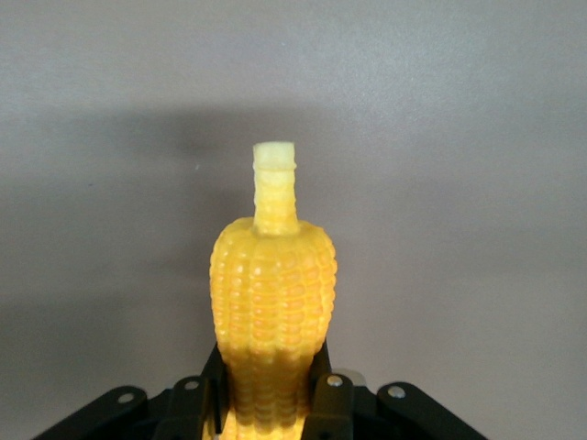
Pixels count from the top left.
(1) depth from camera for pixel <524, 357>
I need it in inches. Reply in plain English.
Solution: The camera is 11.8 inches from pixel <524, 357>.
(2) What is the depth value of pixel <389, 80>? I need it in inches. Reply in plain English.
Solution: Pixel <389, 80> sits about 9.1 inches away.
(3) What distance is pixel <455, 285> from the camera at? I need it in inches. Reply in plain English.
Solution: Maybe 10.9 inches.
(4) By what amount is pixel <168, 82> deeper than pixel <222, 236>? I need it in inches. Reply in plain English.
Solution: Estimated 3.9 inches.
